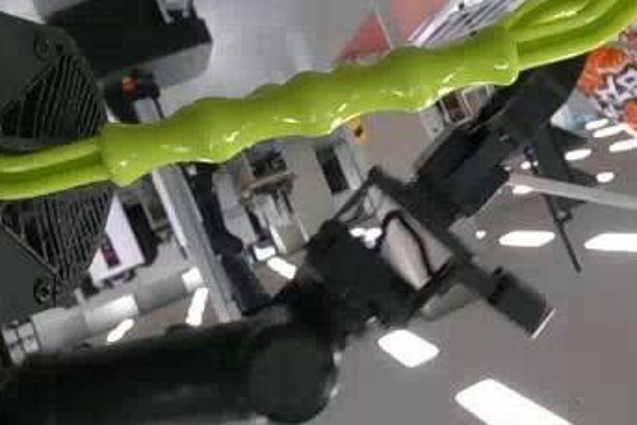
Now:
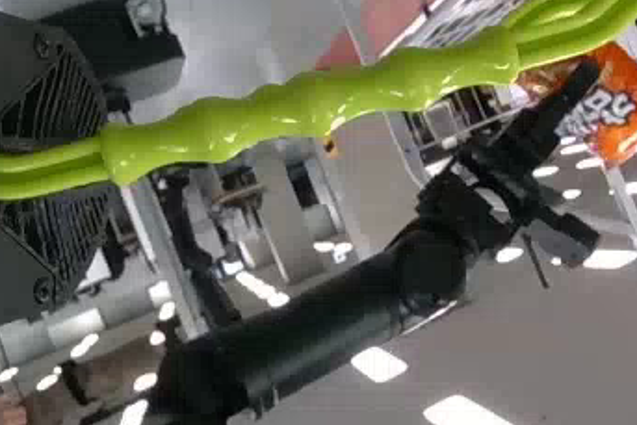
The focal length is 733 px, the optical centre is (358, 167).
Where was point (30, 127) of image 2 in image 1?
on the gripper
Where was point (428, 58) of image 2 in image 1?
moved
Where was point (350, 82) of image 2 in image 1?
moved
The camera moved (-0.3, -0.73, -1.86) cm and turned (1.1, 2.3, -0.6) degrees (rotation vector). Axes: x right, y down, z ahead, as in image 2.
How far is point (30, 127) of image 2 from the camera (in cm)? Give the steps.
Same point in image 1: it moves with the camera, so can't triangulate
Estimated depth ~ 16.0 cm
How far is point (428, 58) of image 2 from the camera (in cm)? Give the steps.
Same point in image 1: it moved, so can't triangulate
Estimated depth ~ 16.5 cm
